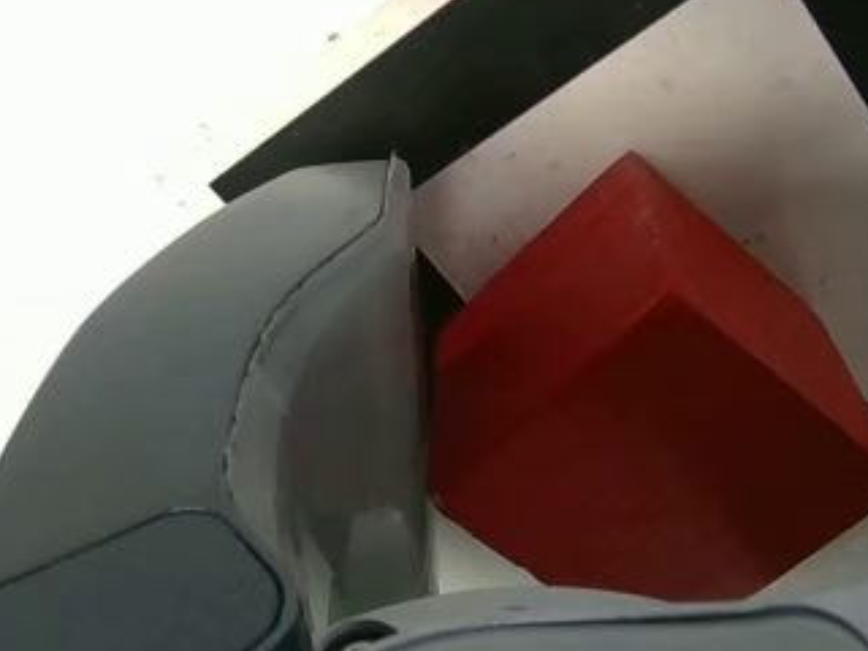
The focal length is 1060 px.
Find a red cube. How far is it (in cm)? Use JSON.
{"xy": [657, 429], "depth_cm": 11.9}
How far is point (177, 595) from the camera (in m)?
0.07
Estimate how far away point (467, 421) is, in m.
0.13
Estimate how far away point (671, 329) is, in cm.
11.4
